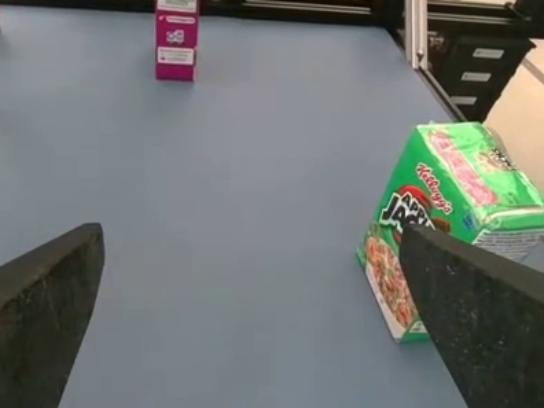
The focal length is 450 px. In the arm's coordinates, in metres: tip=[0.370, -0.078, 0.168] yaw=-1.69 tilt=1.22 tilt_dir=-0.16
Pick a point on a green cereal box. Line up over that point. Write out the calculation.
Green cereal box: pixel (459, 190)
Spot straight below the gripper: below the picture
Error right in the picture ~ 0.115 m
Error up in the picture ~ 0.085 m
Picture right, in the arm's axes = (cos(yaw), sin(yaw)) = (cos(-1.69), sin(-1.69)) = (-0.119, -0.993)
Picture up, in the arm's axes = (-sin(yaw), cos(yaw)) = (0.993, -0.119)
Move = error right * picture right + error up * picture up = 0.115 * (-0.119, -0.993) + 0.085 * (0.993, -0.119) = (0.071, -0.124) m
New position = tip + move = (0.370, -0.078) + (0.071, -0.124) = (0.441, -0.202) m
Length of the move = sqrt(0.071**2 + (-0.124)**2) = 0.143 m
Lined up before moving (within 0.02 m)? 0.143 >= 0.02, so no
